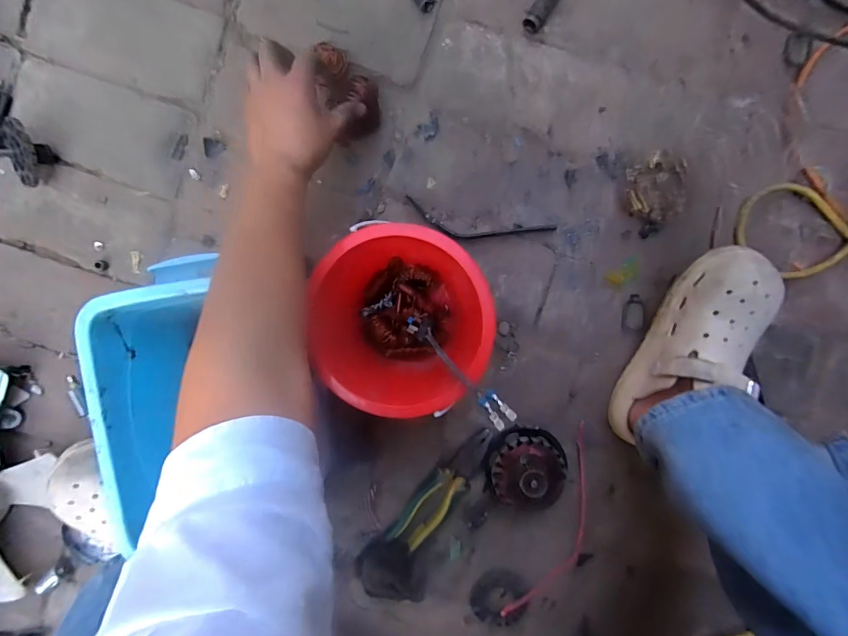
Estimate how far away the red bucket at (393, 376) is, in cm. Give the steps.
Opposite edges: (401, 222), (401, 419)
Real size across the line of sight ≈ 22.0 cm
Size in pixels = 419 - 222 = 197 px
Focal length ≈ 410 px
Distance = focal length · real size / size in pixels = 410 · 22.0 / 197 = 45.8 cm
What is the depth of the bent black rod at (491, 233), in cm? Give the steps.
Opposite edges: (406, 199), (556, 230)
Real size across the line of sight ≈ 19.3 cm
Size in pixels = √((556 - 406)² + (230 - 199)²) = 153 px
Distance = focal length · real size / size in pixels = 410 · 19.3 / 153 = 51.7 cm
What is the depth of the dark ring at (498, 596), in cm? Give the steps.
Opposite edges: (470, 592), (528, 592)
Real size across the line of sight ≈ 7.8 cm
Size in pixels = 528 - 470 = 58 px
Distance = focal length · real size / size in pixels = 410 · 7.8 / 58 = 55.1 cm
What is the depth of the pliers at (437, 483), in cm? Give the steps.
Opposite edges: (488, 428), (402, 540)
Real size across the line of sight ≈ 18.4 cm
Size in pixels = √((488 - 402)² + (540 - 428)²) = 141 px
Distance = focal length · real size / size in pixels = 410 · 18.4 / 141 = 53.5 cm
